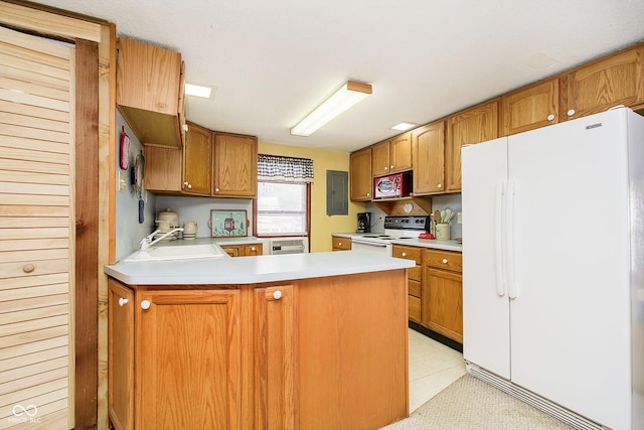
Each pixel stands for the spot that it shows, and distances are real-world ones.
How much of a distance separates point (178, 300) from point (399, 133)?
10.5ft

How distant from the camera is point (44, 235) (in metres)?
1.35

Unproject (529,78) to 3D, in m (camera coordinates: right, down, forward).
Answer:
(1.57, -1.03, 2.13)

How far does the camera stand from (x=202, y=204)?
3.72 m

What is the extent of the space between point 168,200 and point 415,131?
10.3 ft

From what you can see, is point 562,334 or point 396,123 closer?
point 562,334

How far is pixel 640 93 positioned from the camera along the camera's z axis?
5.48 feet

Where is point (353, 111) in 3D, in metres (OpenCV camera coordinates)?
(0.32, -1.04, 2.84)

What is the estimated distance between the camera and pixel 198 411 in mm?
1185

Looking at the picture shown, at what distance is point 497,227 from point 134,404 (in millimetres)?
2158

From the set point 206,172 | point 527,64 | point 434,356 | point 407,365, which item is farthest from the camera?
point 206,172

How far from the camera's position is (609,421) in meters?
1.39

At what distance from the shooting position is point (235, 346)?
3.92 ft

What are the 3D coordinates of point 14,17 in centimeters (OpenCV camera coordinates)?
(-142, -91, 130)

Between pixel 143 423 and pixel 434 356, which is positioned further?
pixel 434 356

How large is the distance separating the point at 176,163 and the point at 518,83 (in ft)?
9.74

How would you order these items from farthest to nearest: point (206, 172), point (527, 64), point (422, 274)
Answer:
point (206, 172) → point (422, 274) → point (527, 64)

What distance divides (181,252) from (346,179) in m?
2.98

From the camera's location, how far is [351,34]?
1.63 metres

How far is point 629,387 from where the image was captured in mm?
1339

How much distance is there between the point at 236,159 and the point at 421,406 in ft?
10.2

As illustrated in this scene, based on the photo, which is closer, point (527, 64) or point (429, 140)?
point (527, 64)

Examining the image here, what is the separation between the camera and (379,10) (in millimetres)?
1436
